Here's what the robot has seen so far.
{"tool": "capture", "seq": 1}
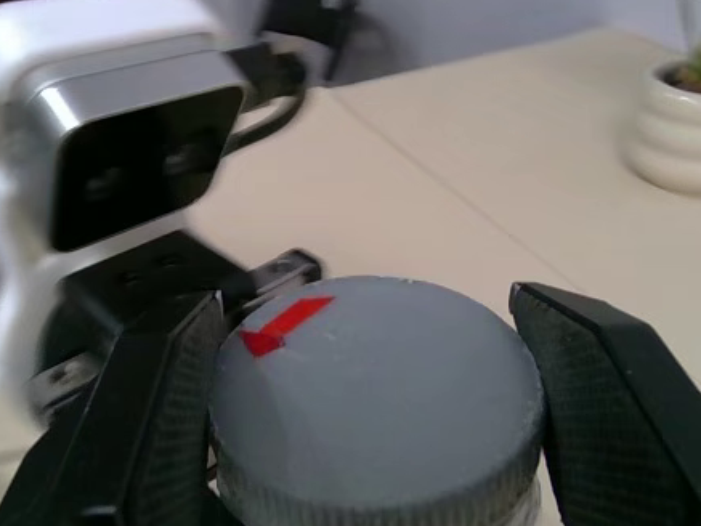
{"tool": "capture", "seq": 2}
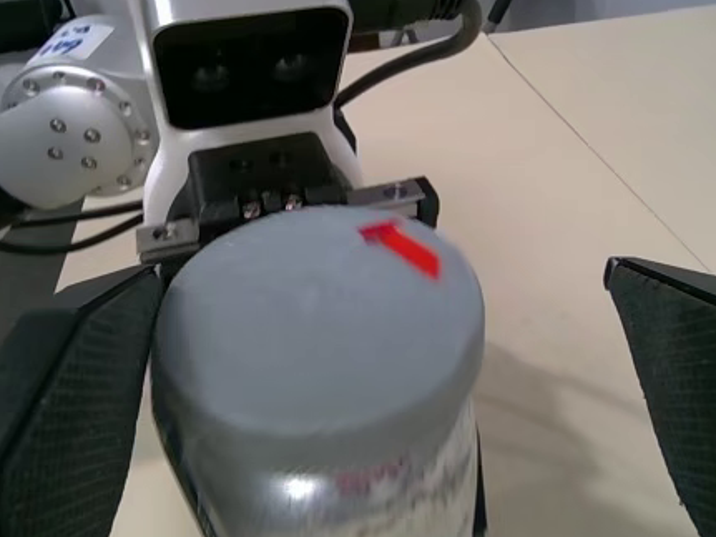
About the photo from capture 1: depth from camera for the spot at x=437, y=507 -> Around 2.8 inches.
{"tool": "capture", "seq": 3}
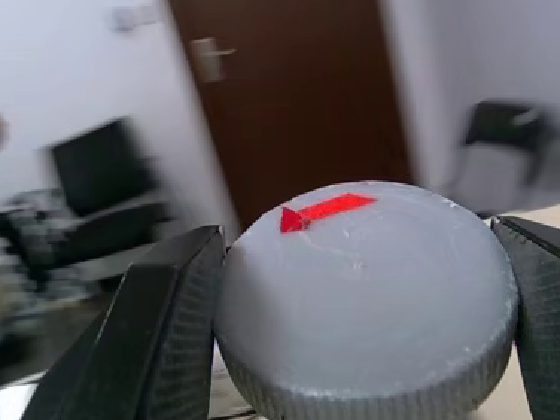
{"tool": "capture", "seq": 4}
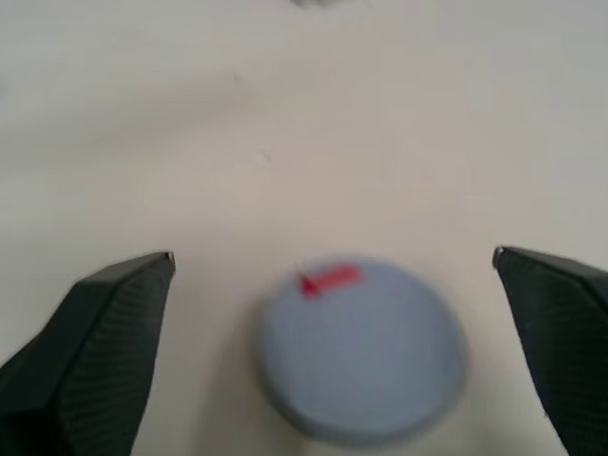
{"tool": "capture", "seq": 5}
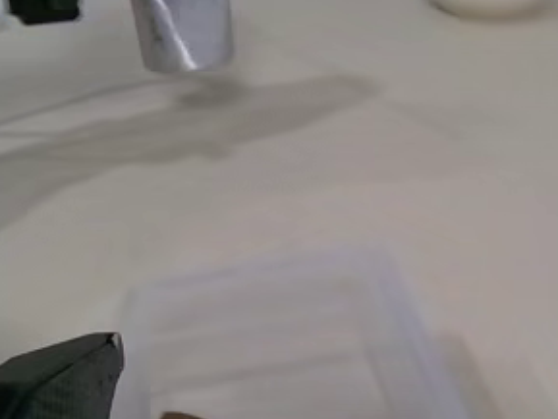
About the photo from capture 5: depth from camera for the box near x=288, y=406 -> Around 10.2 inches.
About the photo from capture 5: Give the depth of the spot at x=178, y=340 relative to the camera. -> Around 11.5 inches.
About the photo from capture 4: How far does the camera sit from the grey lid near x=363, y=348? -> Around 4.1 inches.
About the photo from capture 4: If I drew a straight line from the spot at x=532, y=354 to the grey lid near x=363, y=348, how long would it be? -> Around 1.4 inches.
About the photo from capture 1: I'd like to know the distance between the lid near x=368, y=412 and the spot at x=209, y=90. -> Around 2.6 inches.
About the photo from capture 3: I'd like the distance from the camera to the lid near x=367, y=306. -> Around 3.4 inches.
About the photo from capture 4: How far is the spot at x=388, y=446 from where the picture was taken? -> Around 3.8 inches.
